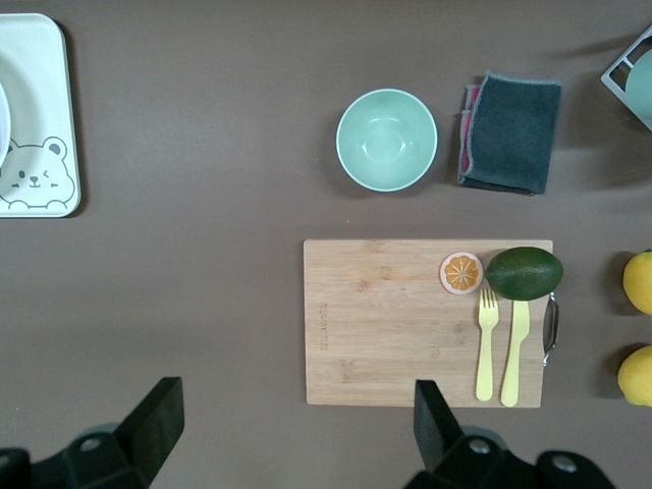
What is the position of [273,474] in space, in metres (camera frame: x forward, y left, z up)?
(0.600, 0.084, -0.350)

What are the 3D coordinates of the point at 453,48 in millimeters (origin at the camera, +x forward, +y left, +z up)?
(506, -162, 256)

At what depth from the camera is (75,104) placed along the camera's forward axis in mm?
546

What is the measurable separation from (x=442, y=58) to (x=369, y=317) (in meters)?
0.356

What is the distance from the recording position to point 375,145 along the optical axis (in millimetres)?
513

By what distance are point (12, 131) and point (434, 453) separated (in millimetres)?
685

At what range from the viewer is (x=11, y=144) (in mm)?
555

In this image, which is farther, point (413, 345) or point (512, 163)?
point (413, 345)

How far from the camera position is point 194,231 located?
559mm

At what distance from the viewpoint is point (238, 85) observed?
20.83 inches

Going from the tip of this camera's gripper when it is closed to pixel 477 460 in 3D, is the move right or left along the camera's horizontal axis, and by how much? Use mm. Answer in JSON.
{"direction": "right", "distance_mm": 48}

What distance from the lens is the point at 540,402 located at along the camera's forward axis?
0.550m

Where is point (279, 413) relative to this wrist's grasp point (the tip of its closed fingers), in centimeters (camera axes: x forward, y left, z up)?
(42.3, 6.2, -19.0)

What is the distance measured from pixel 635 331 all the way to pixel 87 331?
0.789 m

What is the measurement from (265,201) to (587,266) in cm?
44.9

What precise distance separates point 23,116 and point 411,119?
21.03 inches

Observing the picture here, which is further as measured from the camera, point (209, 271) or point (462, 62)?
point (209, 271)

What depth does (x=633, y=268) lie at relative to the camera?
500 millimetres

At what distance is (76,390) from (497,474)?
687 mm

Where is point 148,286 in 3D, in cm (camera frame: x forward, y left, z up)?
(57.5, 26.4, -5.9)

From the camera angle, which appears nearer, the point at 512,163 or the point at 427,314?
the point at 512,163

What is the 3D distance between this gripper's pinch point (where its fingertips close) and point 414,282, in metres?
0.392

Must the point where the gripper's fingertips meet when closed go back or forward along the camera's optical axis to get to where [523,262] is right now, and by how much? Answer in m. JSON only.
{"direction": "forward", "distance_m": 0.307}

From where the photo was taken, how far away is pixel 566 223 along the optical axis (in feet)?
1.723

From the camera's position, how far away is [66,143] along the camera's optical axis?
1.802ft
